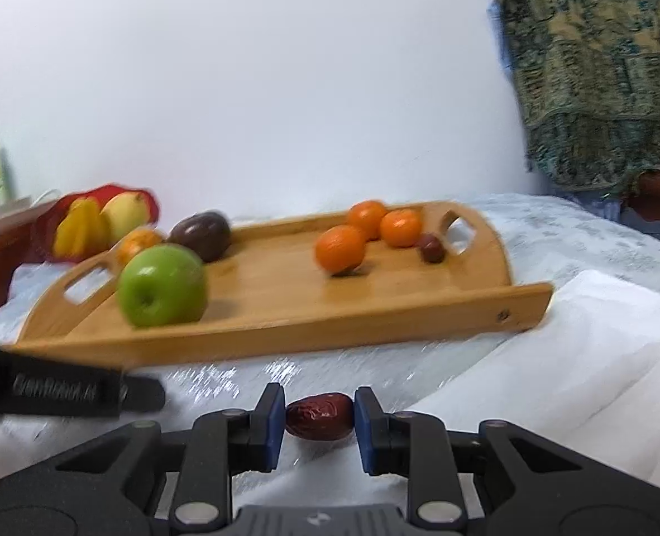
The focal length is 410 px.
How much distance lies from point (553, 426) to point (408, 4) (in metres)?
0.808

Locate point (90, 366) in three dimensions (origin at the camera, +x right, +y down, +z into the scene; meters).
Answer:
(-0.078, 0.031, 0.116)

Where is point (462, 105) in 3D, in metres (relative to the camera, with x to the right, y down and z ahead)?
(0.264, -0.325, 0.757)

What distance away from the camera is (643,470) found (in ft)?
0.353

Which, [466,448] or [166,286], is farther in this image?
[166,286]

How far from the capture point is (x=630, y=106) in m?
0.616

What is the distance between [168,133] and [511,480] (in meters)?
0.843

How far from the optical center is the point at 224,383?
213 millimetres

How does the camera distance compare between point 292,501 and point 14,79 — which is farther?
point 14,79

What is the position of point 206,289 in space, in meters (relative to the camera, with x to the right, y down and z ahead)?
(-0.078, 0.013, 0.256)

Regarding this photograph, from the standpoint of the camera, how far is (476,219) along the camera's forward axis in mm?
303

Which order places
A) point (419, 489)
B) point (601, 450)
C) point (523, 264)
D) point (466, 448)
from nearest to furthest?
point (419, 489) < point (466, 448) < point (601, 450) < point (523, 264)

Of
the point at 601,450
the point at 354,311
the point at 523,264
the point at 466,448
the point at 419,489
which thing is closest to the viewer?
the point at 419,489

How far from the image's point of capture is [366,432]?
0.102 meters

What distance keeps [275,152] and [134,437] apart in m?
0.752

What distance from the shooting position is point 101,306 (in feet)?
1.098

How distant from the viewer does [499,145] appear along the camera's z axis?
77.9cm

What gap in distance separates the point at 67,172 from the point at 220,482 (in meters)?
0.934

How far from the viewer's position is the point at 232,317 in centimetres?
27.6

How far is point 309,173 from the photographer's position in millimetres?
794

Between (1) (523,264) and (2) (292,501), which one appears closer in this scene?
(2) (292,501)

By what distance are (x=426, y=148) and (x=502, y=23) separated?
0.314 meters

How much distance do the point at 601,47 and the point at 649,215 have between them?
1.141 ft
